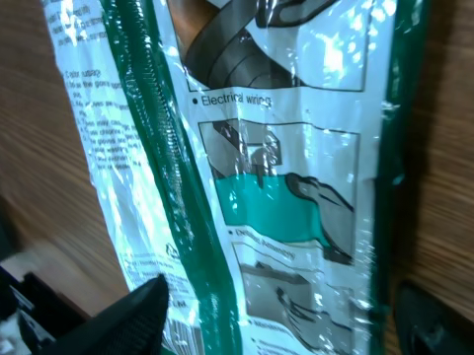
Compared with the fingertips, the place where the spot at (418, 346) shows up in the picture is lower.
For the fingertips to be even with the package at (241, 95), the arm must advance 1 centimeter.
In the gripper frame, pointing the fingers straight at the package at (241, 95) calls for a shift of 1.0 cm left and 5.6 cm up.
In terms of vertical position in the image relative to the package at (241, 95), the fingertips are further down.
